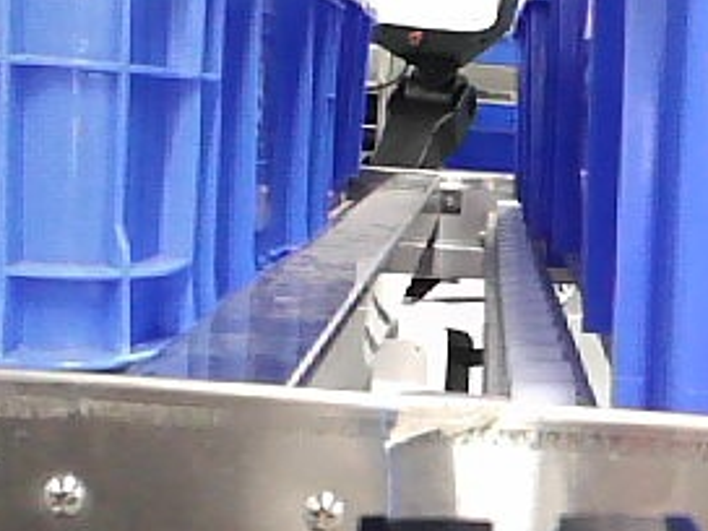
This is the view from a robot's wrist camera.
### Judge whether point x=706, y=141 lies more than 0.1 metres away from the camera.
Yep.

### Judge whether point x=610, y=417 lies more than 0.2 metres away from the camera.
Yep.

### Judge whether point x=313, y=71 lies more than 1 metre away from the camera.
Nope.

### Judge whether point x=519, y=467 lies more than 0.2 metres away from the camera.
Yep.

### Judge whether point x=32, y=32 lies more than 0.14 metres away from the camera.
Yep.

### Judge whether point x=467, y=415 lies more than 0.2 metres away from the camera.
Yep.

